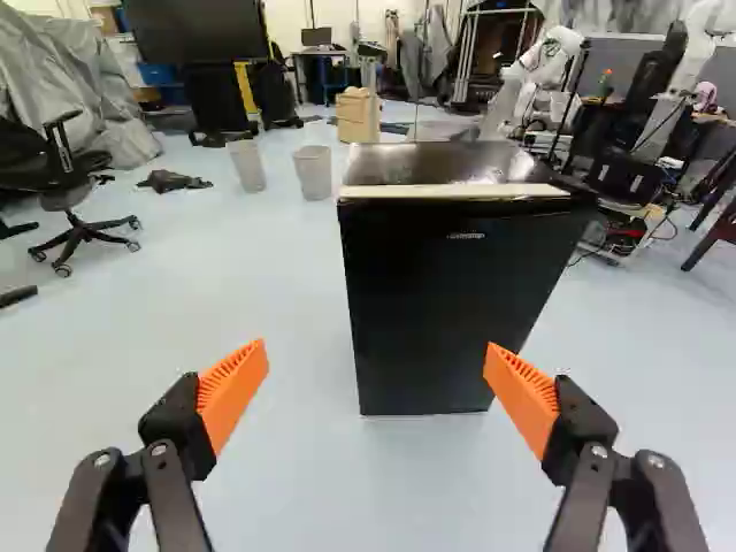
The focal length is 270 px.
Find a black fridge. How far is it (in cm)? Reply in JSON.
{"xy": [460, 299], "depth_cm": 62.5}
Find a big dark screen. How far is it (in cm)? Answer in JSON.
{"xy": [197, 28], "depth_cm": 290.4}
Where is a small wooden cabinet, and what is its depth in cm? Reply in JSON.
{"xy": [358, 115], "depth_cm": 325.8}
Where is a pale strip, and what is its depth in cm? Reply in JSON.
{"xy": [460, 191], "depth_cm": 51.9}
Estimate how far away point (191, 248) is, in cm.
183.4
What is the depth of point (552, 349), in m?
1.19
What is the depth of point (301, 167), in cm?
216.6
